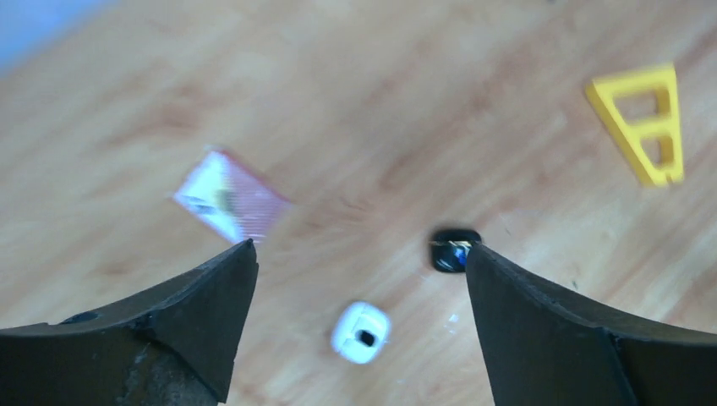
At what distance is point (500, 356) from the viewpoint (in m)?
0.112

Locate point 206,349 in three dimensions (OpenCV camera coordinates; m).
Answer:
(-0.045, 0.040, 0.102)

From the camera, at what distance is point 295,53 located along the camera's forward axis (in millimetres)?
393

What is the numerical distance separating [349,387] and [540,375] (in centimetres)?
30.4

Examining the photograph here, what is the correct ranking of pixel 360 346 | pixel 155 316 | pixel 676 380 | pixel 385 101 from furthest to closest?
1. pixel 385 101
2. pixel 360 346
3. pixel 155 316
4. pixel 676 380

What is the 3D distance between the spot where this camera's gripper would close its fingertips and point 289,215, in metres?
0.235

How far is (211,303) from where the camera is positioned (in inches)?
4.13

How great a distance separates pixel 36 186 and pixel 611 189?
59.7 centimetres

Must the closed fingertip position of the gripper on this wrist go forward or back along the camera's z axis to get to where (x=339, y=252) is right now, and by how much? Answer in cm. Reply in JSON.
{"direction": "forward", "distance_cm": 22.0}

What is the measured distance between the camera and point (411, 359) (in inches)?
14.18

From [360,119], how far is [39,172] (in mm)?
330

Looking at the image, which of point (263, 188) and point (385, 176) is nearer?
point (263, 188)

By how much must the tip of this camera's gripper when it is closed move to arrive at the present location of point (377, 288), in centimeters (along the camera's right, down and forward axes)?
(1.4, 6.5, 21.8)

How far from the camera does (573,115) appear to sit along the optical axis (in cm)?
39.9

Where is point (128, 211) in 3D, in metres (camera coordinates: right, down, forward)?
(-0.238, 0.005, 0.365)

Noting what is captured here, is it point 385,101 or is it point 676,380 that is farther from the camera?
point 385,101

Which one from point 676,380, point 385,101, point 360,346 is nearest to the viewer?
point 676,380

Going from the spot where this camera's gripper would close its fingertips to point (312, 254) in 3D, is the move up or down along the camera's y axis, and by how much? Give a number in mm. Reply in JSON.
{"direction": "down", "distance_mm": 31}

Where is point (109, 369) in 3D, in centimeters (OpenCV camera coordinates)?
(-4.4, 2.8, 6.2)

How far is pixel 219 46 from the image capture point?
0.390 metres

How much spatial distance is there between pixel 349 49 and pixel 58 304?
0.390m

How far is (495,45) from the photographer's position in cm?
40.5

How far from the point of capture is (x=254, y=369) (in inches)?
13.87

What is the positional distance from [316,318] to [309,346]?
27 millimetres

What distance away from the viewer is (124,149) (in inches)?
14.65

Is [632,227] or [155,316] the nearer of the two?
[155,316]

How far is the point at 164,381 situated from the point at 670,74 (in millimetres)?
521
